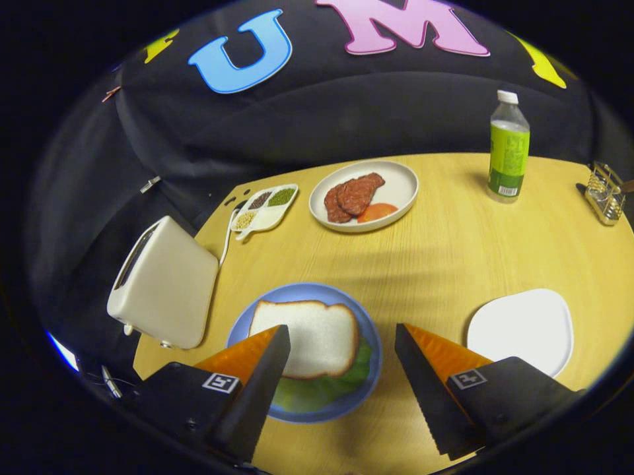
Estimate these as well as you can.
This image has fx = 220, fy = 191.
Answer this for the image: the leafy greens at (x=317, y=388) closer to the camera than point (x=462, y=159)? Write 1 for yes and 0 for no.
1
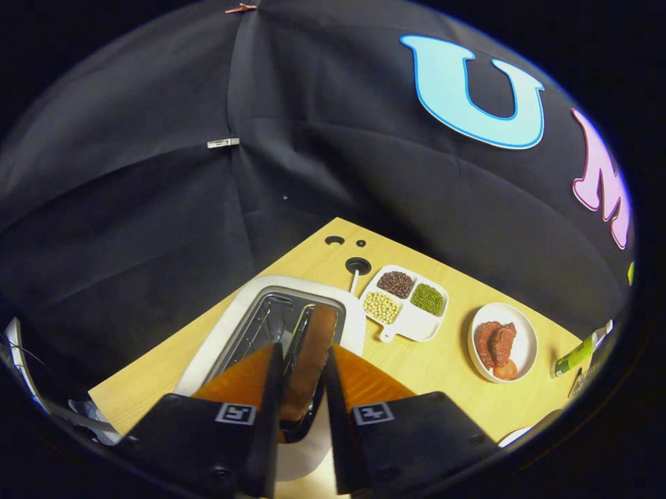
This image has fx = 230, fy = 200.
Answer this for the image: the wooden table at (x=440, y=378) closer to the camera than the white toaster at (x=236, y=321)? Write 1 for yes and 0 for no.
0
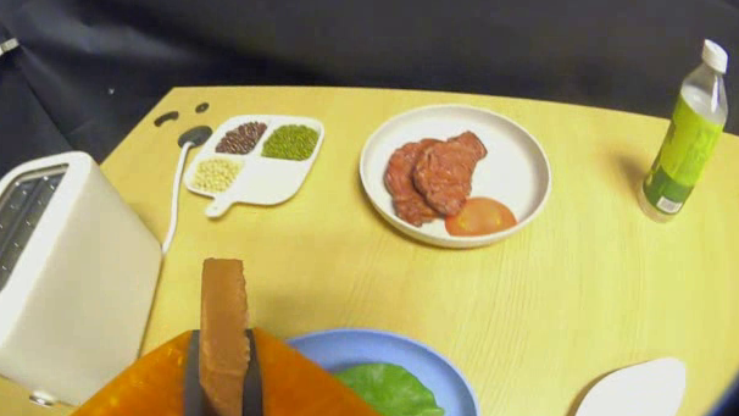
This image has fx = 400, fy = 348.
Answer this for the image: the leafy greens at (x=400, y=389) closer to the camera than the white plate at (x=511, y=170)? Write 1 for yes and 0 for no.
1
